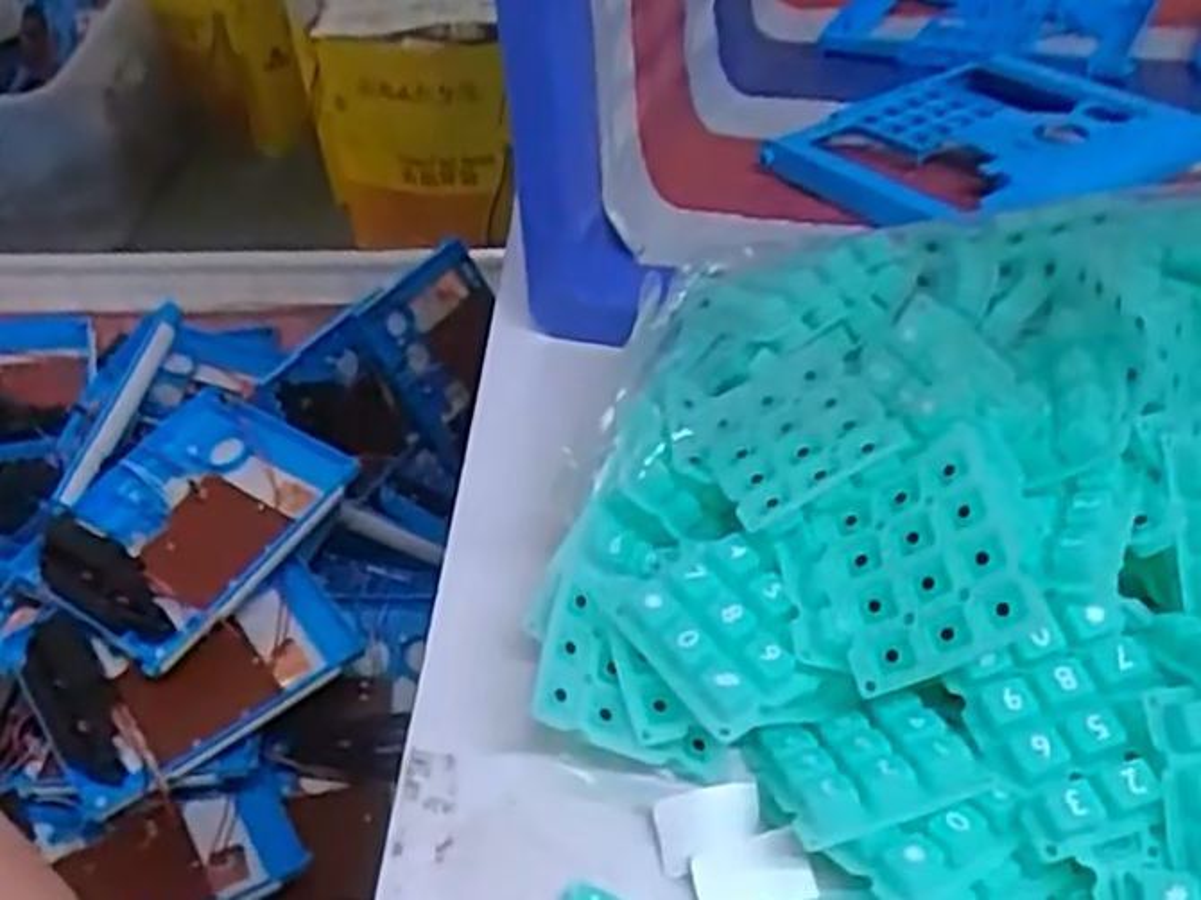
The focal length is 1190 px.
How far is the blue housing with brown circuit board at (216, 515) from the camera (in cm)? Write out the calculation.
Endpoints: (286, 422), (90, 625)
True size ≈ 16.5 cm
Size in the image = √((286 - 90)² + (625 - 422)²) = 282 px
Distance = focal length · true size / size in the image = 1190 · 16.5 / 282 = 69.6 cm
